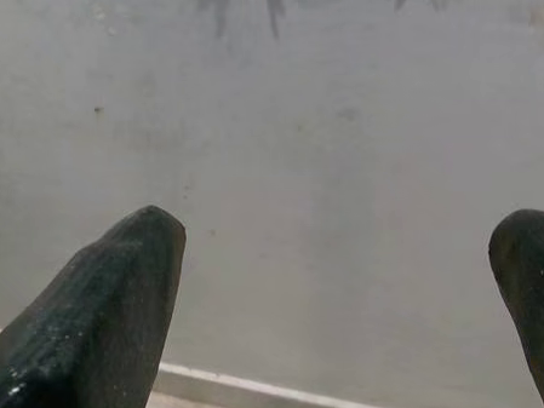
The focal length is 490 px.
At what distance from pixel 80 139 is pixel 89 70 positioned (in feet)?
0.405

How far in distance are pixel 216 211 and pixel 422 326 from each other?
1.313 ft

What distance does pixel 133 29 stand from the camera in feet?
2.469

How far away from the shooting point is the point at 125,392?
0.073 m

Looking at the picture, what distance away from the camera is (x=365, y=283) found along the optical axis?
816 millimetres

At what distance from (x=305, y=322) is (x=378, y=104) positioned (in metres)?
0.420

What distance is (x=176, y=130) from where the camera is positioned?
0.807 m

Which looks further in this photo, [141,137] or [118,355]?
[141,137]

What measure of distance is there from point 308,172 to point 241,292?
0.276 meters

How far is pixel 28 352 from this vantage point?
5.9cm

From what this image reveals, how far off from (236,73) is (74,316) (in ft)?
2.286

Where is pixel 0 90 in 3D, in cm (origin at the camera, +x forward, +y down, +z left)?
(87.1, -19.7, 46.7)

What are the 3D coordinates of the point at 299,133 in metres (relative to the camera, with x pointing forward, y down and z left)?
(0.740, -0.107, -0.042)

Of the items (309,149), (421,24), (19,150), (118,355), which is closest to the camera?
(118,355)

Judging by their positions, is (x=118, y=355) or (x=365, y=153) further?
(x=365, y=153)

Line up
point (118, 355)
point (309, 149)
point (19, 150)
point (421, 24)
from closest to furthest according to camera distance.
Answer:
point (118, 355)
point (421, 24)
point (309, 149)
point (19, 150)

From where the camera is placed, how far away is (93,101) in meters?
0.828

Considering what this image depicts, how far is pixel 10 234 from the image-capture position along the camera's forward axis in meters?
1.012

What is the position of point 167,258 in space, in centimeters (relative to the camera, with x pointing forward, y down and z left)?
(9.1, 1.0, 1.9)

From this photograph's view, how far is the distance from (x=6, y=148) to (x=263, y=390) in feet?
2.200

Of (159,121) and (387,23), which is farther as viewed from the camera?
(159,121)

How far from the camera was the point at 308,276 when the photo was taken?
844 mm

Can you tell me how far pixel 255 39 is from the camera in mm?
696
